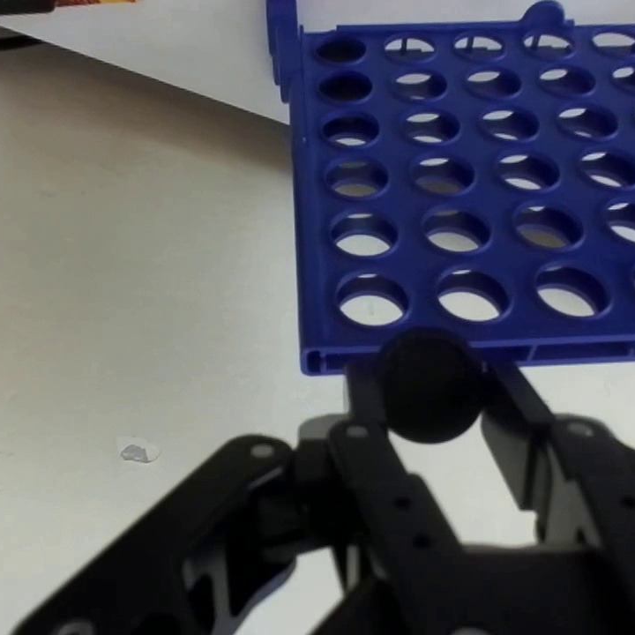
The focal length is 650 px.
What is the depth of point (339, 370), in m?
0.21
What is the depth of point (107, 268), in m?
0.36
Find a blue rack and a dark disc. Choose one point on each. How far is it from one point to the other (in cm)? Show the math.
Blue rack: at (582, 196), depth ≈ 24.2 cm
Dark disc: at (427, 384), depth ≈ 17.1 cm
Offset in the image plane ≈ 9.5 cm
Depth offset = 24.2 − 17.1 = 7.1 cm
Total distance = √(offset in the image plane² + depth offset²) = √(9.5² + 7.1²) = 11.9 cm
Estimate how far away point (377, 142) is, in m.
0.26
